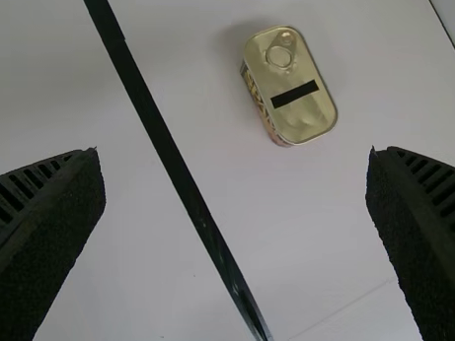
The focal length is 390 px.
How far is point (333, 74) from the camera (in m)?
0.38
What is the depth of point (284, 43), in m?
0.33
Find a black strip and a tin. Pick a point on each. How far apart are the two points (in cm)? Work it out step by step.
Black strip: pixel (99, 7), depth ≈ 35.6 cm
Tin: pixel (294, 102), depth ≈ 32.6 cm
Difference across the image ≈ 20.0 cm
Depth difference = 35.6 - 32.6 = 3.0 cm
Distance = √(difference across the image² + depth difference²) = √(20.0² + 3.0²) = 20.2 cm
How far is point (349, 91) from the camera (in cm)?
38.2
